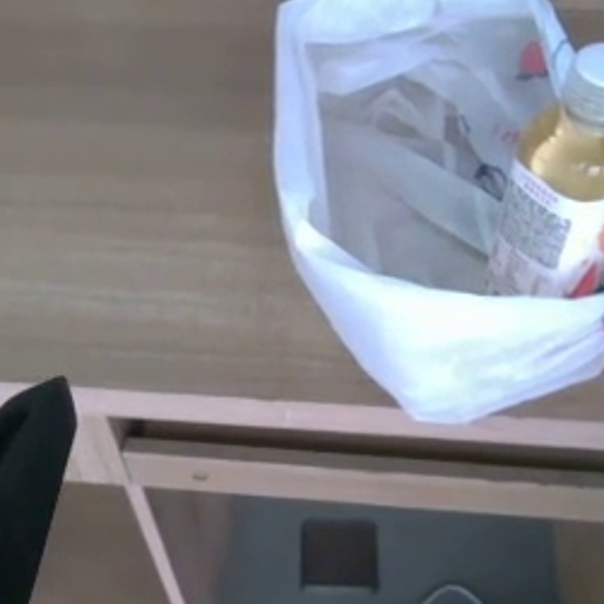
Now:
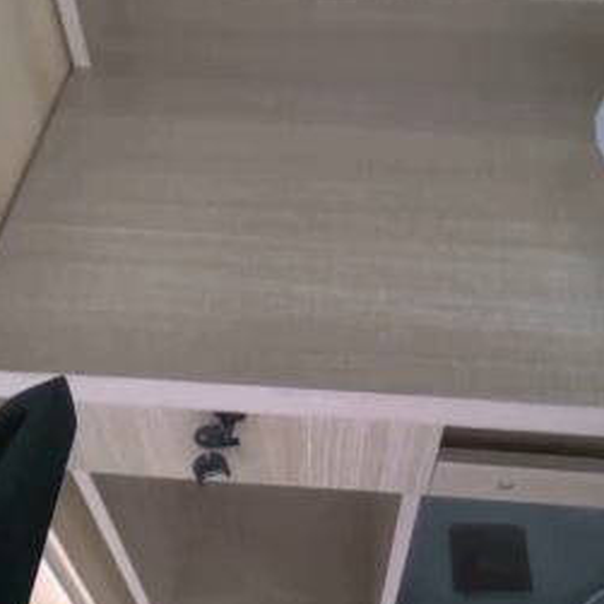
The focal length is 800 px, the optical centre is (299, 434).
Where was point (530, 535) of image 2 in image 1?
[381, 531]
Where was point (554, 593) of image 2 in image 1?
[399, 589]
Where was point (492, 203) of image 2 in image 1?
[182, 197]
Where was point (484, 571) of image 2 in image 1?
[332, 567]
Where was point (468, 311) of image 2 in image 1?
[122, 302]
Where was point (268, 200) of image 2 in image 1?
out of view
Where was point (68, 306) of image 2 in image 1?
out of view
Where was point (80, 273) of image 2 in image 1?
out of view
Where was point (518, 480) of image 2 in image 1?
[207, 469]
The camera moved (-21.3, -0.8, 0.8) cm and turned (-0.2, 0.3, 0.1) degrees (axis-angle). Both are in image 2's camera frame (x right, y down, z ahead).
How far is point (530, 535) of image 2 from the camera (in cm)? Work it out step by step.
Match in image 1: (381, 531)
Lens distortion: small
With the camera's turn undone = (381, 531) rotated by (0.2, -0.3, -0.1) degrees = (377, 528)
Parallax in x = 377 − 530 = -153 px
Pixels from centre = 377 − 299 = 78 px
Depth = (focal length × move right − pixels from centre × move ahead) / parallax = (800 × (-21.3) − 78 × 0.8) / (-153) = (-17040 − 62.4) / (-153) = -17102.4 / (-153) = 111.8 cm
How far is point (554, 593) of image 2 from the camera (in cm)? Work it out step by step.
Match in image 1: (399, 589)
Lens distortion: small
With the camera's turn undone = (399, 589) rotated by (0.2, -0.3, -0.1) degrees = (395, 586)
Parallax in x = 395 − 554 = -159 px
Pixels from centre = 395 − 299 = 96 px
Depth = (focal length × move right − pixels from centre × move ahead) / parallax = (800 × (-21.3) − 96 × 0.8) / (-159) = (-17040 − 76.8) / (-159) = -17116.8 / (-159) = 107.7 cm
